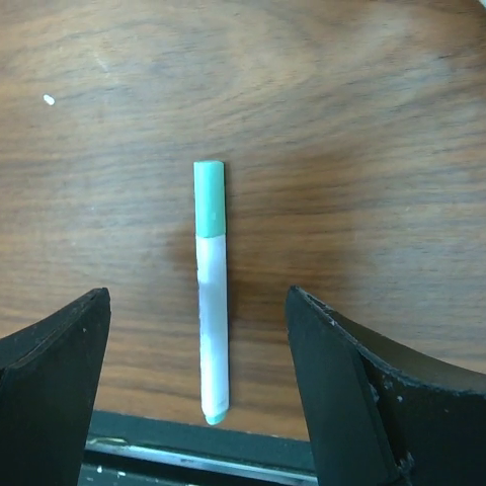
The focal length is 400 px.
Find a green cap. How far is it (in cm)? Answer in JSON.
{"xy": [208, 171], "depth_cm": 16.0}
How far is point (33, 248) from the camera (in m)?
0.202
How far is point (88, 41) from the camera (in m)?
0.166
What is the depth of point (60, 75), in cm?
17.3
